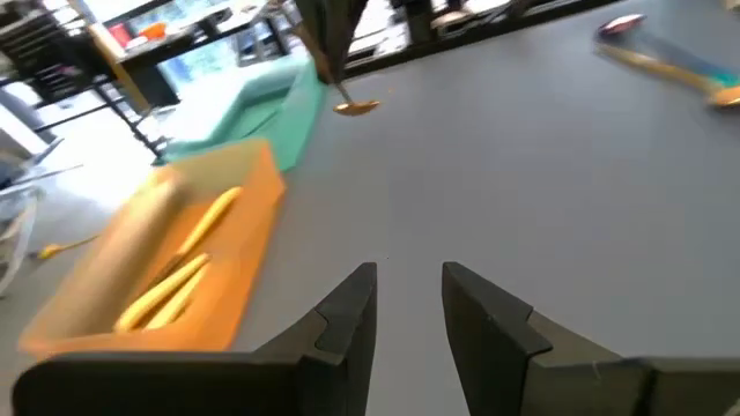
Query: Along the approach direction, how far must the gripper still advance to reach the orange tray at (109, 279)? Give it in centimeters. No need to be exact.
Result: ~26 cm.
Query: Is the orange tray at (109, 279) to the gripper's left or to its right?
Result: Left.
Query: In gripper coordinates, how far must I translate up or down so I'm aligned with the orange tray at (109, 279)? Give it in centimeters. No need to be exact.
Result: Down: 16 cm.
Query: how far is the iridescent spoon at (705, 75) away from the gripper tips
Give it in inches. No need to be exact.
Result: ~17 in.
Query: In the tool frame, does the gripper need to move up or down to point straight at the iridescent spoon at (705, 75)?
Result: Up.
